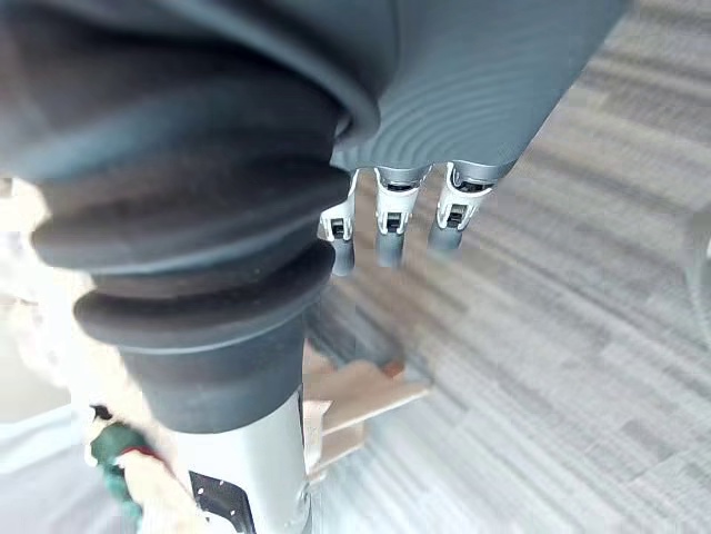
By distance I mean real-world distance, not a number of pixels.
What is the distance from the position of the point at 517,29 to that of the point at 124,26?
0.190 ft

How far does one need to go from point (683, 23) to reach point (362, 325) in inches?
32.79

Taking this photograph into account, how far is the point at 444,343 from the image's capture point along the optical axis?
0.799 metres

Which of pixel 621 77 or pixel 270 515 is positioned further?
pixel 621 77

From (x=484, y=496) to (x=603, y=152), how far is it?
814 mm

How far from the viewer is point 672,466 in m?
0.528

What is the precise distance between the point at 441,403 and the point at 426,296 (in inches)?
11.38

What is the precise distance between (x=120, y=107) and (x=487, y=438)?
91.7 cm

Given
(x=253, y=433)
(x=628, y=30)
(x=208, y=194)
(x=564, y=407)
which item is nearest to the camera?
(x=208, y=194)

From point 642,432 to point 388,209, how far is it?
67.7 centimetres

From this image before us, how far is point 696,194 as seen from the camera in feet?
1.396

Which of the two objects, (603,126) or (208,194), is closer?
(208,194)

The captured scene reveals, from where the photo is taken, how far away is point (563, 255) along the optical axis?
0.561 m

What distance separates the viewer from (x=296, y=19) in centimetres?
4.2

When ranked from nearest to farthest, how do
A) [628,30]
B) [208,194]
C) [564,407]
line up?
[208,194] → [628,30] → [564,407]

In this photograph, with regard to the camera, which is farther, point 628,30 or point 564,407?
point 564,407

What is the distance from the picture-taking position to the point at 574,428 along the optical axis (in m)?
0.630

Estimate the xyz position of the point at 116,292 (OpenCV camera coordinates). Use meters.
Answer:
(-0.036, 0.002, 0.052)

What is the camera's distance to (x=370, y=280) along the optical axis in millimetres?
915

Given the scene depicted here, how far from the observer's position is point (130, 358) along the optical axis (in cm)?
6.2

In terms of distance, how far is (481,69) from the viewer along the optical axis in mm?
63

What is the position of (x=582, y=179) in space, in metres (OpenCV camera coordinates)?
(0.357, -0.153, 0.510)

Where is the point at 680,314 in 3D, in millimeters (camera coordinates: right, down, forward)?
(473, 48, 472)
